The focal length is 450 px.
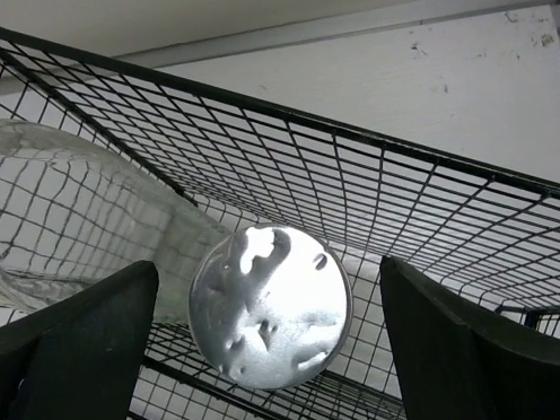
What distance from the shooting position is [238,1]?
1.245ft

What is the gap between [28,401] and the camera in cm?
7.6

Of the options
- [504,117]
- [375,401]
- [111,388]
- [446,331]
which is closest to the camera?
[446,331]

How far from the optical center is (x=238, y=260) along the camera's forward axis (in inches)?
6.26

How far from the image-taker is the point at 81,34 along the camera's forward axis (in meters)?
0.401

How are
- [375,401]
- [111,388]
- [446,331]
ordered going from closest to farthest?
[446,331] → [111,388] → [375,401]

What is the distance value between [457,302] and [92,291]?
9.0 centimetres

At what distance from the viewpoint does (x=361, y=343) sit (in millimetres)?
320

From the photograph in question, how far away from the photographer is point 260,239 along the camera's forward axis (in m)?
0.159

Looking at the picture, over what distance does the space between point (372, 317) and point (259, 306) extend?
0.189 metres

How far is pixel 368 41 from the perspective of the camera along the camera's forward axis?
386mm

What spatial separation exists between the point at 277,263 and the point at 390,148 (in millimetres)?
65

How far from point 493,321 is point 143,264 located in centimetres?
10.2

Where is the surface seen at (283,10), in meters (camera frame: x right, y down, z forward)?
(0.004, -0.177, 0.395)

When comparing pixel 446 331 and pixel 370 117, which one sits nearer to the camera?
pixel 446 331

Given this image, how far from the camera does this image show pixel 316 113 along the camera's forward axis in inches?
14.80

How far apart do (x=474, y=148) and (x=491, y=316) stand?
290 millimetres

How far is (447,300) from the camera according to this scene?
10.3cm

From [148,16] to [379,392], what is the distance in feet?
1.167

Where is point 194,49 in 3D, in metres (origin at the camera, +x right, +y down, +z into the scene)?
(-0.080, -0.151, 0.418)

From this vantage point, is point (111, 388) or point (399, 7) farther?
point (399, 7)

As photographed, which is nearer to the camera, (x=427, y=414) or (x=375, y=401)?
(x=427, y=414)

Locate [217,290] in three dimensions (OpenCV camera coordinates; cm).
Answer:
(-2.2, 2.9, 15.9)
